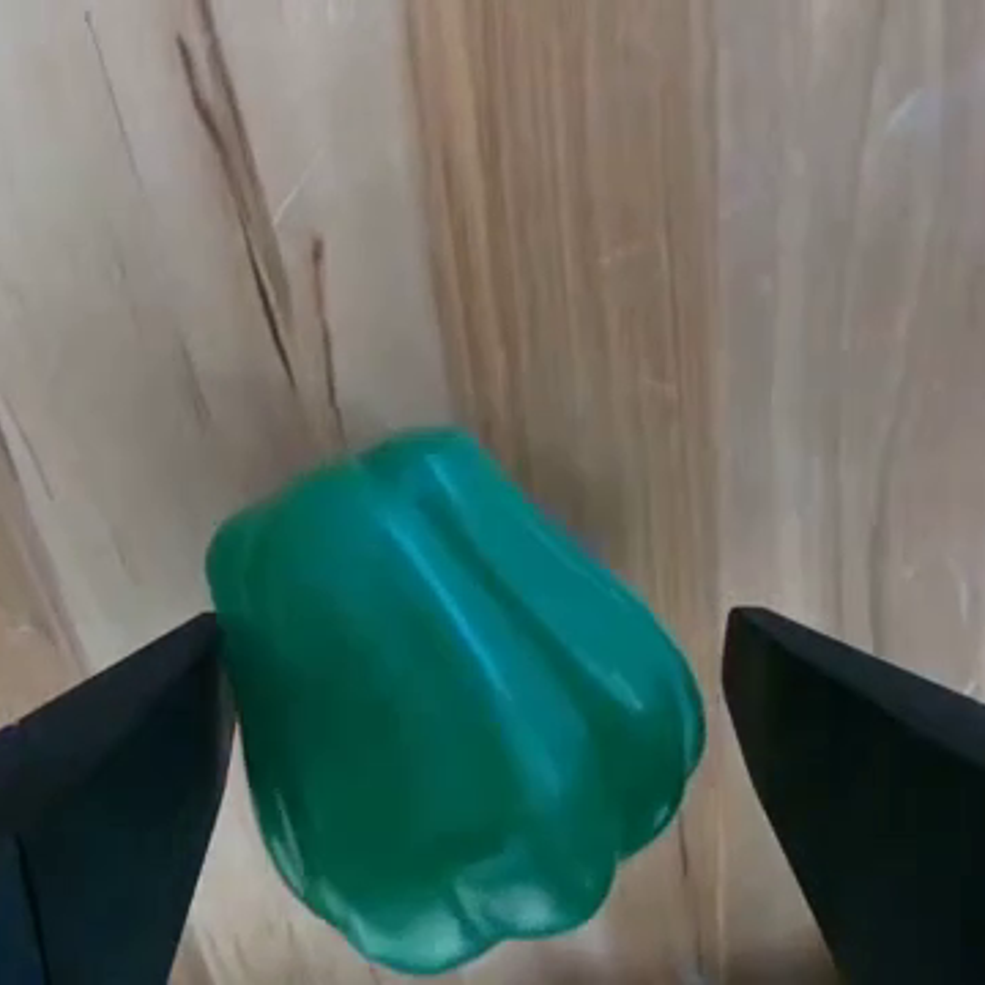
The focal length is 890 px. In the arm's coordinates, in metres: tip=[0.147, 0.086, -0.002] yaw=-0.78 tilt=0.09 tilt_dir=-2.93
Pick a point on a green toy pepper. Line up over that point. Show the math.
Green toy pepper: pixel (455, 693)
Spot straight below the gripper: (495, 647)
Offset right in the picture ≈ -0.005 m
Offset up in the picture ≈ 0.009 m (measured in the arm's xy plane; from this camera angle, the point appears below the landing spot)
Picture right, in the arm's axes = (cos(yaw), sin(yaw)) = (cos(-0.78), sin(-0.78)) = (0.711, -0.703)
Picture up, in the arm's axes = (-sin(yaw), cos(yaw)) = (0.703, 0.711)
Move = offset right × picture right + offset up × picture up = -0.005 × (0.711, -0.703) + 0.009 × (0.703, 0.711) = (0.003, 0.010) m
New position = tip + move = (0.147, 0.086) + (0.003, 0.010) = (0.150, 0.096) m
Distance to move = √(0.003² + 0.010²) = 0.010 m
Lined up to begin with (within 0.02 m)? 0.010 < 0.02, so yes
